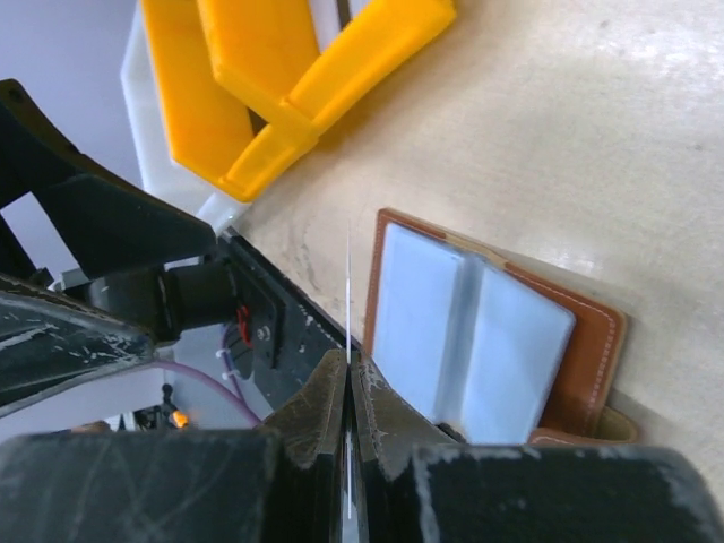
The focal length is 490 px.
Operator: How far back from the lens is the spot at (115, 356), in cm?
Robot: ~16.8 cm.
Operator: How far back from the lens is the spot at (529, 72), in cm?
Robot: ~20.4 cm.
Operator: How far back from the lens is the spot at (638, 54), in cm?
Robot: ~16.9 cm.
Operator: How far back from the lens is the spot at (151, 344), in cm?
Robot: ~17.0 cm.
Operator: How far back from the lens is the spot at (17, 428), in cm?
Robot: ~79.1 cm.
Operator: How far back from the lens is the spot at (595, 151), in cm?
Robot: ~18.6 cm.
